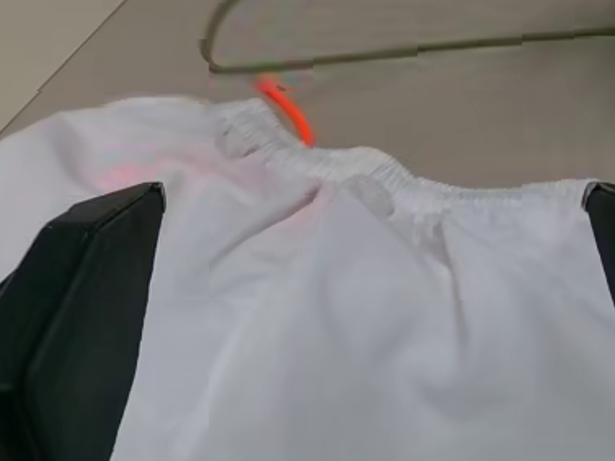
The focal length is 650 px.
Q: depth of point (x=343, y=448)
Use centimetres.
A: 21.0
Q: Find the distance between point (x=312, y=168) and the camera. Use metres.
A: 0.318
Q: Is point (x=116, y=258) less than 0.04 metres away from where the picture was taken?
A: Nope.
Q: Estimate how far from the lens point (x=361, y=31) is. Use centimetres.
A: 43.4
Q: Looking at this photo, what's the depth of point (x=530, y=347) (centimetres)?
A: 23.3
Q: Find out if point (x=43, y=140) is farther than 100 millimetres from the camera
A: Yep.
